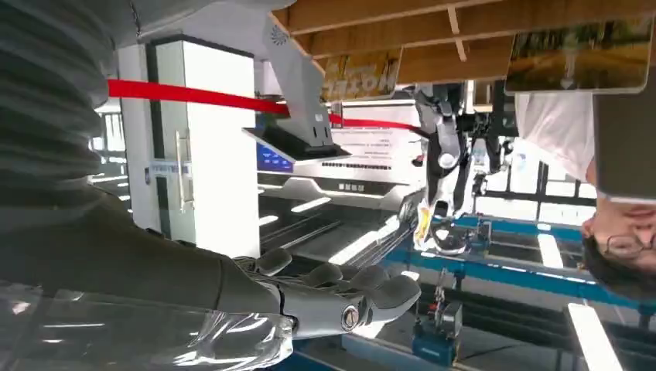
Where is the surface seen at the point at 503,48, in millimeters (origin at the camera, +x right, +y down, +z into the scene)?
(106, -85, 201)

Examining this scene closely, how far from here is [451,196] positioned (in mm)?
1917

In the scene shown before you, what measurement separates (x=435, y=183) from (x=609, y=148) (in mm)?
1795

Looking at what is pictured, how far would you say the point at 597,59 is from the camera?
152 millimetres

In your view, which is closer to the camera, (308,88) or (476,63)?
(476,63)

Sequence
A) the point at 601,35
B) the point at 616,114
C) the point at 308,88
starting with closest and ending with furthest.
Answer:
the point at 601,35, the point at 616,114, the point at 308,88

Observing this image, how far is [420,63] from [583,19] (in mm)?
91

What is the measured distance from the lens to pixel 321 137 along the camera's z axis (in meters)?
1.504

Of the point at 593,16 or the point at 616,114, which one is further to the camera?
the point at 616,114

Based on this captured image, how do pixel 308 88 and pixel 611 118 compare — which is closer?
pixel 611 118

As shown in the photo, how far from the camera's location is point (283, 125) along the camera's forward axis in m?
1.481

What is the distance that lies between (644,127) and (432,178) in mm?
1823

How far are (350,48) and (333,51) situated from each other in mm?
13

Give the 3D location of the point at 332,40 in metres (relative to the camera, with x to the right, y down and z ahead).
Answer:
(0.003, -0.100, 0.227)

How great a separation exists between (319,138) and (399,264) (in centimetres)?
330.2

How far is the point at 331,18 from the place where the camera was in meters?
0.199

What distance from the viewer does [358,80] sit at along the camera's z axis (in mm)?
213

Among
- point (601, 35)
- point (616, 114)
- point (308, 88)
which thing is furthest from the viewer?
point (308, 88)

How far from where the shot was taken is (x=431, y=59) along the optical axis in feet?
0.731

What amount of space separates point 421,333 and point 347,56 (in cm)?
236.7

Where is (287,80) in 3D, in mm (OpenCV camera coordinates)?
(-173, -458, 1428)

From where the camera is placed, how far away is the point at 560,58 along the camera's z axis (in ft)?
0.528

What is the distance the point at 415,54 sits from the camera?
228mm
